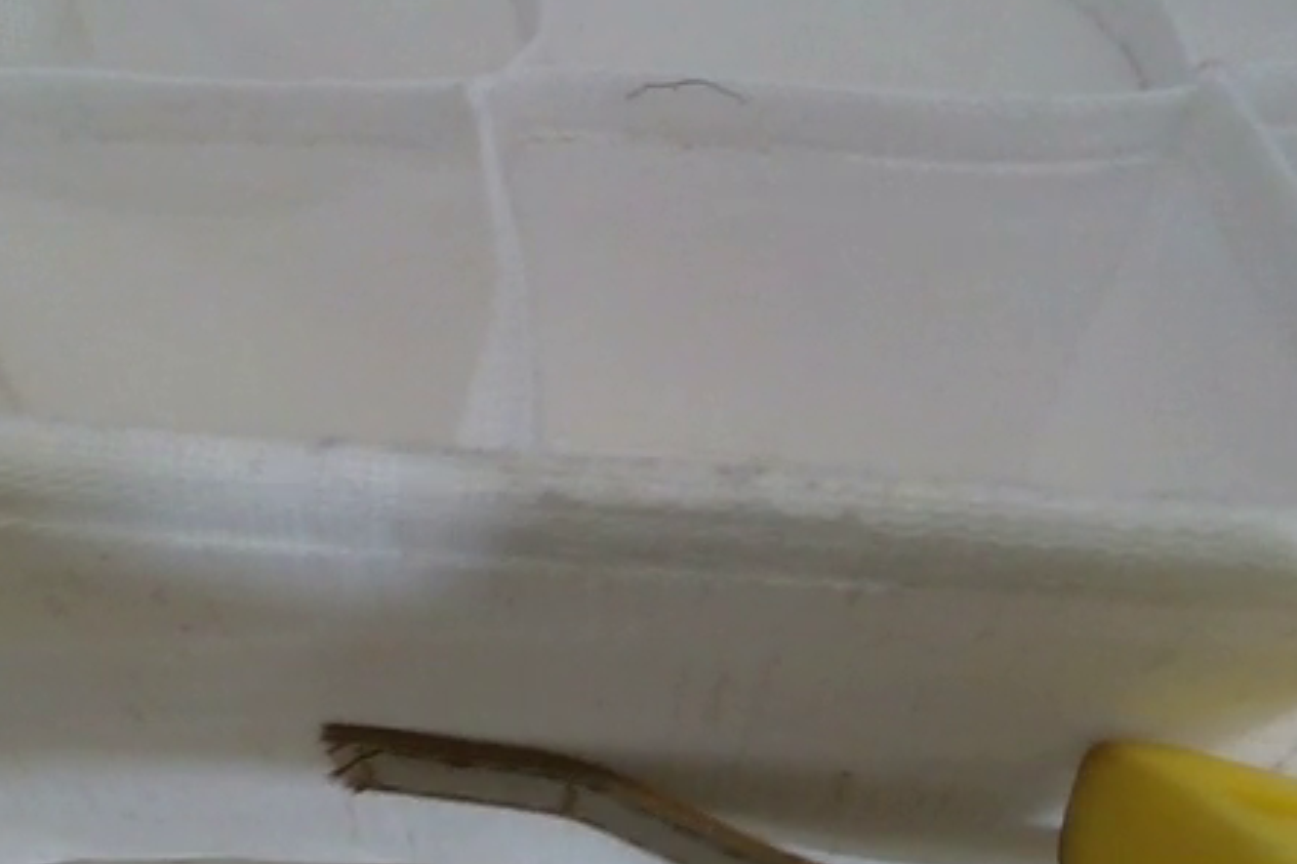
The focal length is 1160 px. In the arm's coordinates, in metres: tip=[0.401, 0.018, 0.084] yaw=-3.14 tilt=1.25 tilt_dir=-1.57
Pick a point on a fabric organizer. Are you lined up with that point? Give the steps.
Fabric organizer: pixel (446, 511)
Where the gripper would land if lowered straight down: (491, 807)
Error right in the image ≈ -0.003 m
Error up in the image ≈ 0.005 m
Image right, in the arm's axes = (cos(yaw), sin(yaw)) = (cos(-3.14), sin(-3.14)) = (-1.000, -0.002)
Image up, in the arm's axes = (-sin(yaw), cos(yaw)) = (0.002, -1.000)
Move = error right × image right + error up × image up = -0.003 × (-1.000, -0.002) + 0.005 × (0.002, -1.000) = (0.003, -0.005) m
New position = tip + move = (0.401, 0.018) + (0.003, -0.005) = (0.404, 0.013) m
Length of the move = √(0.003² + (-0.005)²) = 0.006 m
Lined up (within 0.02 m)? 0.006 < 0.02, so yes
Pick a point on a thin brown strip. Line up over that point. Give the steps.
Thin brown strip: pixel (707, 836)
Where the gripper would land if lowered straight down: (491, 807)
Error right in the image ≈ 0.019 m
Error up in the image ≈ 0.000 m
Image right, in the arm's axes = (cos(yaw), sin(yaw)) = (cos(-3.14), sin(-3.14)) = (-1.000, -0.002)
Image up, in the arm's axes = (-sin(yaw), cos(yaw)) = (0.002, -1.000)
Move = error right × image right + error up × image up = 0.019 × (-1.000, -0.002) + 0.000 × (0.002, -1.000) = (-0.019, 0.000) m
New position = tip + move = (0.401, 0.018) + (-0.019, 0.000) = (0.382, 0.018) m
Length of the move = √((-0.019)² + 0.000²) = 0.019 m
Already lined up (within 0.02 m)? 0.019 < 0.02, so yes
